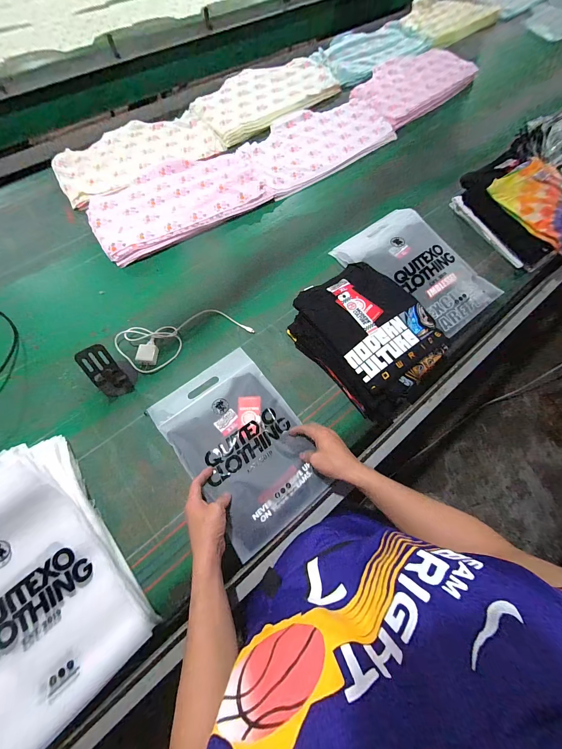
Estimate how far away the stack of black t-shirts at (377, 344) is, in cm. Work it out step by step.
Opposite edges: (301, 291), (407, 401)
Real size ≈ 33.7 cm
Apparent size = sqrt((407 - 301)^2 + (401 - 291)^2) = 153 px
Focal length ≈ 280 px
Depth = focal length * real size / apparent size = 280 * 33.7 / 153 = 61.7 cm
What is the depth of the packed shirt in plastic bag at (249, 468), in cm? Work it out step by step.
Opposite edges: (195, 376), (288, 526)
Real size ≈ 35.9 cm
Apparent size = sqrt((288 - 195)^2 + (526 - 376)^2) = 176 px
Depth = focal length * real size / apparent size = 280 * 35.9 / 176 = 57.1 cm
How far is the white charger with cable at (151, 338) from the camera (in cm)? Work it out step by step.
Opposite edges: (114, 346), (254, 331)
Real size ≈ 33.0 cm
Apparent size = sqrt((254 - 114)^2 + (346 - 331)^2) = 141 px
Depth = focal length * real size / apparent size = 280 * 33.0 / 141 = 65.5 cm
